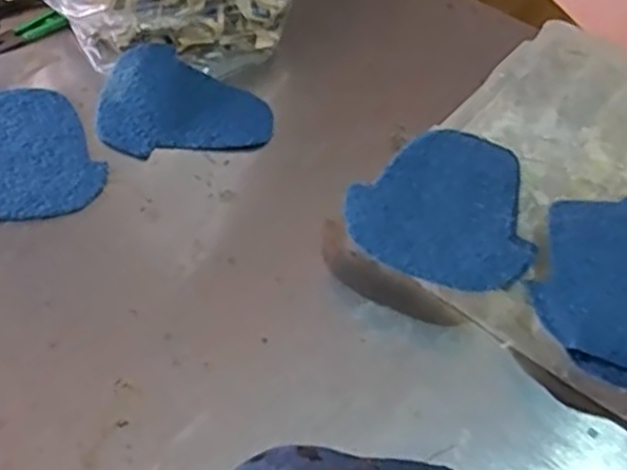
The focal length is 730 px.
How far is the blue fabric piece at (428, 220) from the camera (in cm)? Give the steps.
Edge pixels: (343, 210), (518, 210)
Physical size ≈ 13.0 cm
Apparent size = 518 − 343 = 175 px
Depth = focal length × physical size ÷ apparent size = 730 × 13.0 ÷ 175 = 54.2 cm
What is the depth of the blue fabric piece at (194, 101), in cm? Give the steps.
Edge pixels: (96, 114), (273, 114)
Physical size ≈ 15.9 cm
Apparent size = 273 − 96 = 177 px
Depth = focal length × physical size ÷ apparent size = 730 × 15.9 ÷ 177 = 65.6 cm
